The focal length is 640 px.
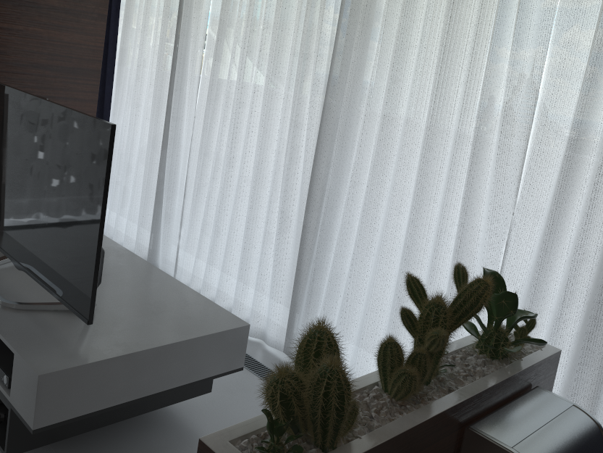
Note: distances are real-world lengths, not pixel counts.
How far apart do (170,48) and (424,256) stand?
233 centimetres

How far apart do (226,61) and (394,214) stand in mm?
1523

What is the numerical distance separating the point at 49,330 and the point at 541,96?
6.63 feet

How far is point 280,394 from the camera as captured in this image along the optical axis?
3.59 ft

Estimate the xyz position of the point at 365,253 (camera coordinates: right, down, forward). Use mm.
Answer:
(304, 125, 3079)

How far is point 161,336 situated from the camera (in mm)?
2453

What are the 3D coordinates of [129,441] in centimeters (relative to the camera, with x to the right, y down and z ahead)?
(-68, 85, 267)

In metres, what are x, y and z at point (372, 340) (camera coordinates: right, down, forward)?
(0.34, 0.53, 3.11)

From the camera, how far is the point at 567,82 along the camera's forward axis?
2.35m

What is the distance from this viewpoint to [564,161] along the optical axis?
7.60 feet

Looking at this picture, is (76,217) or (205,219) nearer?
(76,217)

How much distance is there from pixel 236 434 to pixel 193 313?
1617mm

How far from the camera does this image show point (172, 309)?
2.71 meters

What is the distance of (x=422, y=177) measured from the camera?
9.11ft

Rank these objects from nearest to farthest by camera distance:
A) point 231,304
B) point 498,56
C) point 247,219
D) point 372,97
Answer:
point 498,56, point 372,97, point 247,219, point 231,304

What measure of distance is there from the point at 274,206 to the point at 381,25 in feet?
3.79

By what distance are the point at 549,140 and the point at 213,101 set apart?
2.08m

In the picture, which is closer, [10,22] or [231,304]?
[10,22]

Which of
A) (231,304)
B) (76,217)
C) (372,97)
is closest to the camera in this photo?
(76,217)

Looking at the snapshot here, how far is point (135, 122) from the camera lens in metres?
4.48

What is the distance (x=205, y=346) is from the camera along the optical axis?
2.54 meters

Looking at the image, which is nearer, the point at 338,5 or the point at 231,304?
the point at 338,5

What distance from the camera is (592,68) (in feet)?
7.25
